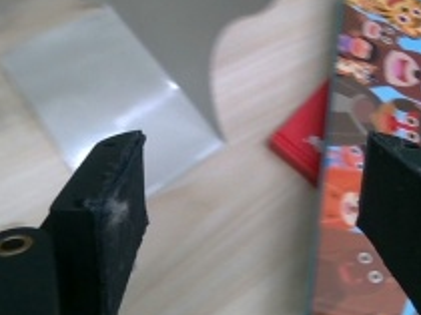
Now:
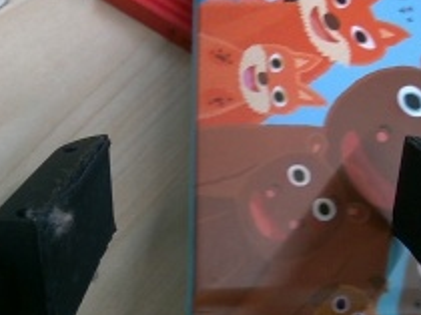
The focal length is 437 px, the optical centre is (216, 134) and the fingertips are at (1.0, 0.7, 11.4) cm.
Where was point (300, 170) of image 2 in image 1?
[366, 256]
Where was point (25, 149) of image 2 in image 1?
[226, 221]
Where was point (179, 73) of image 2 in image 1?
[306, 195]
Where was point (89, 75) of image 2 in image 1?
[261, 188]
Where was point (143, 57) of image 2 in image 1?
[288, 183]
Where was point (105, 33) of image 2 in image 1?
[271, 167]
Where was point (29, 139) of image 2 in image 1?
[228, 216]
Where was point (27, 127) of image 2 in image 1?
[228, 210]
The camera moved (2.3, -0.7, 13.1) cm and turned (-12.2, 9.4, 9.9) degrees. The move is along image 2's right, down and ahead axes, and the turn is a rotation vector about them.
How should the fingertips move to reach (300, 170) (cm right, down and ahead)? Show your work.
Same point in image 1: (366, 256)
Lens distortion: small
With the camera's turn undone = (366, 256) rotated by (12.2, -9.4, -9.9) degrees = (296, 138)
Shift in y = 138 - 170 = -32 px
Pixels from centre = 138 - 134 = 4 px
Depth = (focal length * move down - pixels from centre * move ahead) / shift = (437 * (-0.7) - 4 * 13.1) / (-32) = (-305.9 - 52.4) / (-32) = -358.3 / (-32) = 11.2 cm
Right of the camera = (x - centre x) * depth / focal length = (300 - 216) * 11.2 / 437 = 2.2 cm
Down from the camera = (y - centre y) * depth / focal length = (170 - 134) * 11.2 / 437 = 0.9 cm
From the fingertips = (right, down, depth) - fingertips = (2.2, 0.9, 11.2) - (1.0, 0.7, 11.4) = (1.2, 0.2, -0.2) cm
Would closing now pinch that exact spot? yes
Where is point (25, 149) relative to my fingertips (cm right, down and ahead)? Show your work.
Same point in image 1: (226, 221)
Lens distortion: small
With the camera's turn undone = (226, 221) rotated by (12.2, -9.4, -9.9) degrees = (161, 131)
Shift in x = 161 - 25 = 136 px
Pixels from centre = 161 - 216 = -55 px
Depth = (focal length * move right - pixels from centre * move ahead) / shift = (437 * 2.3 - (-55) * 13.1) / 136 = (1005.1 - (-720.5)) / 136 = 1725.6 / 136 = 12.7 cm
Right of the camera = (x - centre x) * depth / focal length = (25 - 216) * 12.7 / 437 = -5.6 cm
Down from the camera = (y - centre y) * depth / focal length = (149 - 134) * 12.7 / 437 = 0.4 cm
From the fingertips = (right, down, depth) - fingertips = (-5.6, 0.4, 12.7) - (1.0, 0.7, 11.4) = (-6.6, -0.3, 1.3) cm
Would closing now pinch that exact spot? no
